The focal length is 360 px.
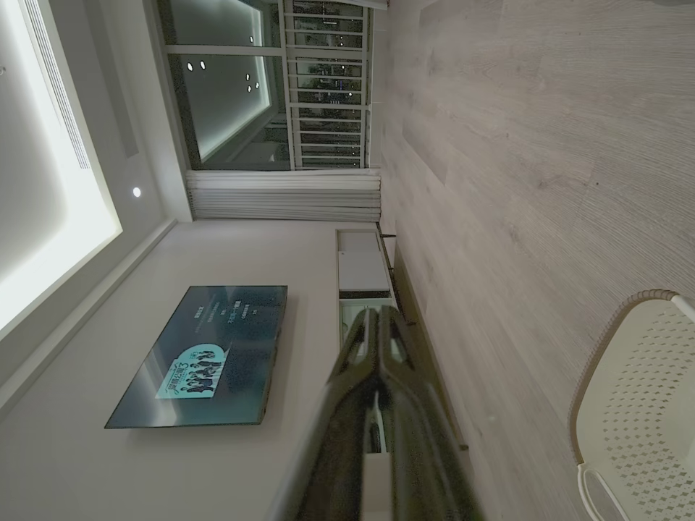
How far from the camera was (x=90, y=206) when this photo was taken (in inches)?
130.48

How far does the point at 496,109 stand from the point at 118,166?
140.54 inches

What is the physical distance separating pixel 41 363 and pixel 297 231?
223.5 cm

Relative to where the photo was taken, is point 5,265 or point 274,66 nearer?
point 5,265

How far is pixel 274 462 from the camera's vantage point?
4.753 ft

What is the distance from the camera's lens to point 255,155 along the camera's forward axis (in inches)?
176.68

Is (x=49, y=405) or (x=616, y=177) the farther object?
(x=49, y=405)

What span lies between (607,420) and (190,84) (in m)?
4.892

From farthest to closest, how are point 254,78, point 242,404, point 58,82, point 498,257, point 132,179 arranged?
point 254,78 → point 132,179 → point 58,82 → point 242,404 → point 498,257

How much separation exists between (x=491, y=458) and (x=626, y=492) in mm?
861

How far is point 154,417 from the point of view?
158.0cm

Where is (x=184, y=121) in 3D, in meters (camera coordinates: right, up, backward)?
(-1.911, 1.631, -4.379)

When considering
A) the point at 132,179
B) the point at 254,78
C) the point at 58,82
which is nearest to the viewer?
the point at 58,82

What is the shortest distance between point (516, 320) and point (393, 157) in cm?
238.7

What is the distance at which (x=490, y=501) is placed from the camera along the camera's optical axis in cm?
120.7

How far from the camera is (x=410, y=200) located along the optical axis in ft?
8.012

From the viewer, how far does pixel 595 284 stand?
2.171 ft

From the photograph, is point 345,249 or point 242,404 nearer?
point 242,404

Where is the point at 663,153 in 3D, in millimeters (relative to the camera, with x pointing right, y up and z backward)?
(477, 163, -501)

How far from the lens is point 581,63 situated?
677 mm

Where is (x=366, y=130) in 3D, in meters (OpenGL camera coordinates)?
(0.223, 1.465, -4.068)

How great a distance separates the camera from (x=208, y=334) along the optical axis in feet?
6.764

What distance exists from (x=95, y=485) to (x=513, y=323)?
5.300 ft
